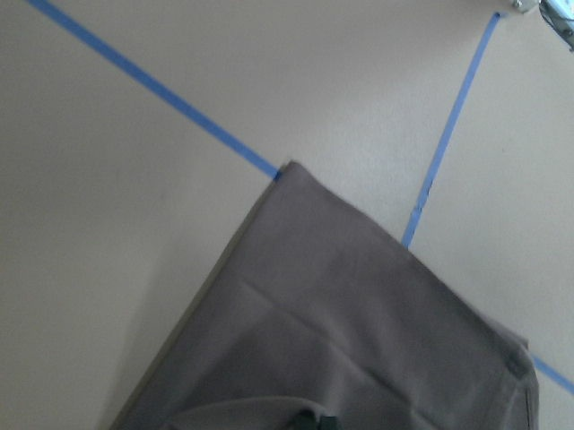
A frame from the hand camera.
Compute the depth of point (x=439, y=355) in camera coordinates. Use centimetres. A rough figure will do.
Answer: 37
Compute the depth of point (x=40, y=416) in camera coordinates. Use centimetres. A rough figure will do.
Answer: 25
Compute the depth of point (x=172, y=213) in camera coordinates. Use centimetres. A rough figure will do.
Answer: 30
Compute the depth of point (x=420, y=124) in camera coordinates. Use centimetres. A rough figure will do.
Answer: 42
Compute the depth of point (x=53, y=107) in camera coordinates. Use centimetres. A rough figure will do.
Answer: 28
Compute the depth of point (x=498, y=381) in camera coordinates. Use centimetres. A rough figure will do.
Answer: 39
